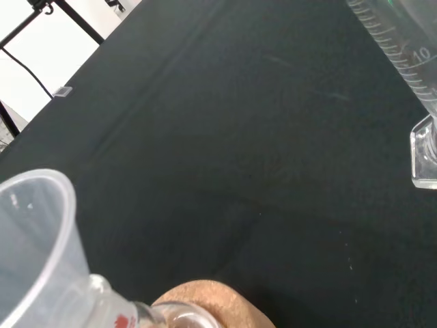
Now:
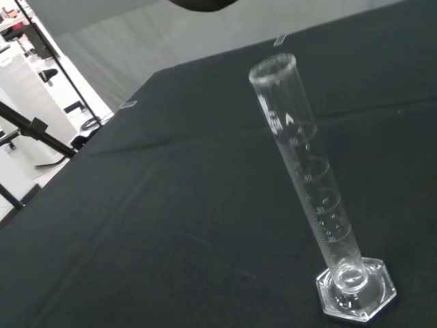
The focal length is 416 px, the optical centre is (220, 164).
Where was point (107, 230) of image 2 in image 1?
[177, 59]
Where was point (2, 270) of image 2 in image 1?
[78, 103]
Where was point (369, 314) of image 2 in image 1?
out of view
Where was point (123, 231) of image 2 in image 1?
[193, 58]
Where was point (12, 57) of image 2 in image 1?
out of view
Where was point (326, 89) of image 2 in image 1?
out of view
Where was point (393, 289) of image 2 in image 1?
out of view
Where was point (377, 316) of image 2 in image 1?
out of view
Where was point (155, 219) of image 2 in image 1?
[229, 42]
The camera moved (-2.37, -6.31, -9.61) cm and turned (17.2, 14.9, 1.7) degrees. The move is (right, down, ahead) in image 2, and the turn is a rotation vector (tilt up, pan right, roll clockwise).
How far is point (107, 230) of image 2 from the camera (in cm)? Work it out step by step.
Match in image 1: (177, 59)
Lens distortion: small
Corrected for the turn = (177, 59) rotated by (-17.2, -14.9, -1.7) degrees = (63, 187)
Parallax in x = 63 - 107 = -44 px
Pixels from centre = 63 - 220 = -157 px
Depth = (focal length · move right - pixels from centre · move ahead) / parallax = (416 · (-2.37) - (-157) · (-9.61)) / (-44) = (-985.92 - 1508.77) / (-44) = -2494.69 / (-44) = 56.7 cm
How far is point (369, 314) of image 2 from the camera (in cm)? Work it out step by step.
Match in image 1: out of view, so can't triangulate
Depth by eye ≈ 31.4 cm
